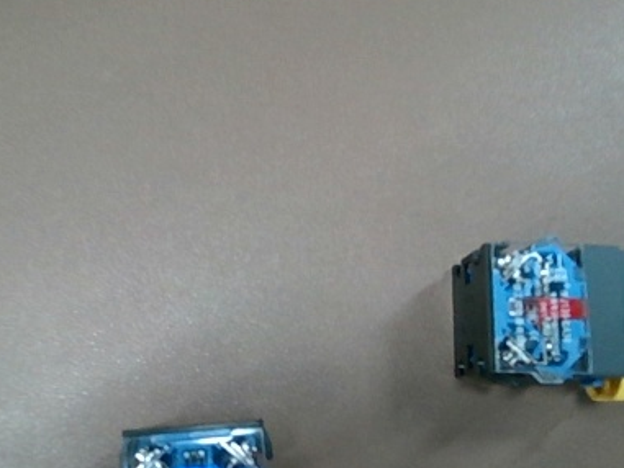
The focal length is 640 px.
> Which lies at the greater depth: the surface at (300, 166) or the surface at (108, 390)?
surface at (300, 166)
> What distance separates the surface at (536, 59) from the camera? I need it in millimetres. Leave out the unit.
211
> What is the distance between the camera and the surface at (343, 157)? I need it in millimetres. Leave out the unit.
192
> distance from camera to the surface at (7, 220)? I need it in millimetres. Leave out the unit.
171
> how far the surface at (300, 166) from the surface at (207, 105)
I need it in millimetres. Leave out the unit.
33
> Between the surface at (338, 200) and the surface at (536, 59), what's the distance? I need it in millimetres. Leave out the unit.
81
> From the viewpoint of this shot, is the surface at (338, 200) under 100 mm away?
no
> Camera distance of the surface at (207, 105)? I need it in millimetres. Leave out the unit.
190
